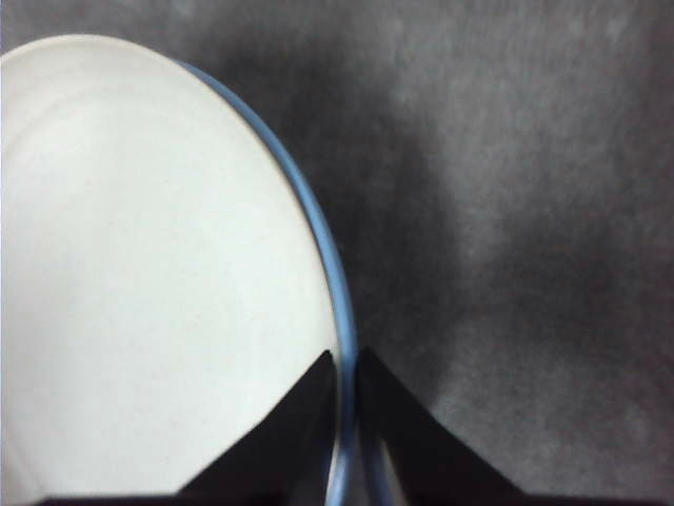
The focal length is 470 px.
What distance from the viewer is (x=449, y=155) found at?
0.164m

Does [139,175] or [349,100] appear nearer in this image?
[139,175]

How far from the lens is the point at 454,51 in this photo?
0.170 metres

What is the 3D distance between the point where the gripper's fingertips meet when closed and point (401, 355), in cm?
4.1

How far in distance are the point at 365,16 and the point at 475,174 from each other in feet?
0.263

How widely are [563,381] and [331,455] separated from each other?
7.5cm

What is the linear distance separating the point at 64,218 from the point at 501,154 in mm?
153

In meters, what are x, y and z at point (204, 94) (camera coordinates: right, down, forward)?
(-0.040, -0.044, 0.134)

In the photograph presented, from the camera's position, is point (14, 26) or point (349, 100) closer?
point (349, 100)

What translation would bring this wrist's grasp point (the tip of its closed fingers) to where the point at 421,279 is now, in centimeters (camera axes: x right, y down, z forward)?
(2.5, -2.0, 3.7)

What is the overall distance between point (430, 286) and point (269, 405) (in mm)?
64

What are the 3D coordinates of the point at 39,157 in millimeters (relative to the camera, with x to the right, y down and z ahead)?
(-110, -34, 171)

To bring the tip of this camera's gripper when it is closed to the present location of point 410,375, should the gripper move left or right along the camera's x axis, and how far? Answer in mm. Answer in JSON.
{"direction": "right", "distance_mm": 20}

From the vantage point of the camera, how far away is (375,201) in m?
0.171

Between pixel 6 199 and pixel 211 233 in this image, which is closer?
pixel 211 233

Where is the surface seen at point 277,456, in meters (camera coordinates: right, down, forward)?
(-0.011, 0.032, 0.075)

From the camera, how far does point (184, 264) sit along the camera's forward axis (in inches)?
5.87

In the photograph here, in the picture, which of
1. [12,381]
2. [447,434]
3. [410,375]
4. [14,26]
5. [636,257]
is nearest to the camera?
[447,434]

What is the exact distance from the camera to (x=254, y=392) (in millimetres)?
142

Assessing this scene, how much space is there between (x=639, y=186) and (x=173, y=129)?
5.48 inches

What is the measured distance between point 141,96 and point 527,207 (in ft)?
0.409

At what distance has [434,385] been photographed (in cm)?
15.4

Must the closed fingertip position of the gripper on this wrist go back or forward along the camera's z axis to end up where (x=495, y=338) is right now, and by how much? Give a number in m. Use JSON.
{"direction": "forward", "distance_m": 0.026}

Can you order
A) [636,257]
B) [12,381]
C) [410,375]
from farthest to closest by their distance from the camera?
1. [12,381]
2. [410,375]
3. [636,257]

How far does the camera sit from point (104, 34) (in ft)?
0.817

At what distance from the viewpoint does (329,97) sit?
18.7cm

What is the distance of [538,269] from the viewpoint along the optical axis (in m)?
0.147
